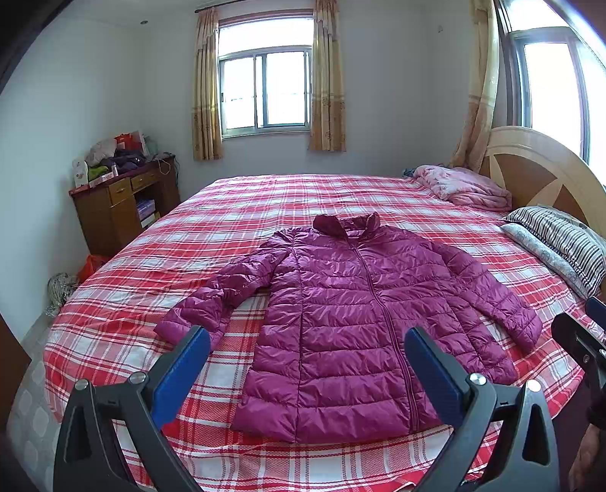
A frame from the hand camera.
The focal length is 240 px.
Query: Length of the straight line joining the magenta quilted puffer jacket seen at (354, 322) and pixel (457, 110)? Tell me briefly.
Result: approx 210.3 cm
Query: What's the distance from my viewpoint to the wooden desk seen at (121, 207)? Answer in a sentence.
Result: The wooden desk seen at (121, 207) sits about 145.1 cm away.
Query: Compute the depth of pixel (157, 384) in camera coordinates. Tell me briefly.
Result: Depth: 6.1 cm.
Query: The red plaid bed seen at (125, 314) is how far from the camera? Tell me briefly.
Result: Around 37.5 cm.
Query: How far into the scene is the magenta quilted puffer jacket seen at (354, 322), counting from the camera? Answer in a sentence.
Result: It's roughly 36.4 cm from the lens.
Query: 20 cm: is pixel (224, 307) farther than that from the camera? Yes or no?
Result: yes
